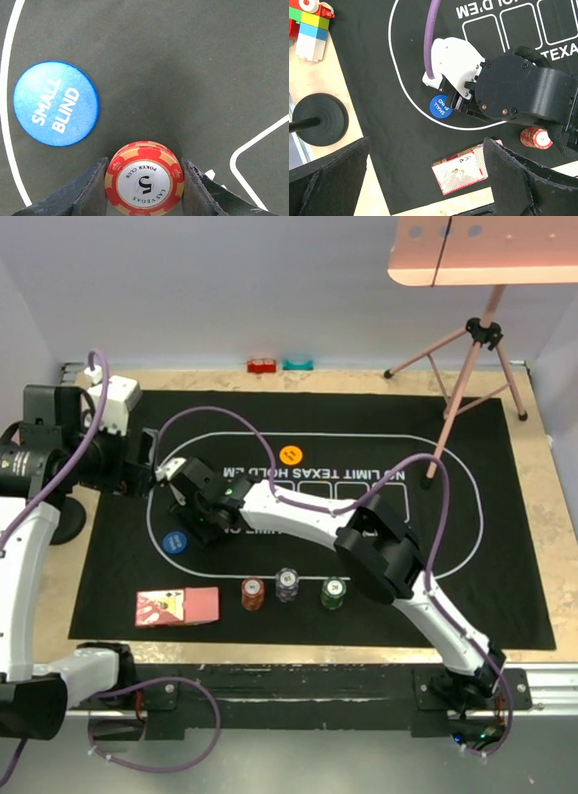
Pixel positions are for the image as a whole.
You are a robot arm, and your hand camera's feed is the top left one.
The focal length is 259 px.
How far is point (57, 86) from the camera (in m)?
0.143
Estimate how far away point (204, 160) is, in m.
0.156
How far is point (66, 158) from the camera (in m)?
0.158
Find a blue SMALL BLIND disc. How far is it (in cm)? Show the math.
Pixel: (56, 102)
Edges: (50, 61), (62, 146)
Apparent size = √((62 - 50)² + (146 - 61)²) = 86 px
Real size ≈ 4.9 cm
Distance = focal length · real size / apparent size = 259 · 4.9 / 86 = 14.8 cm
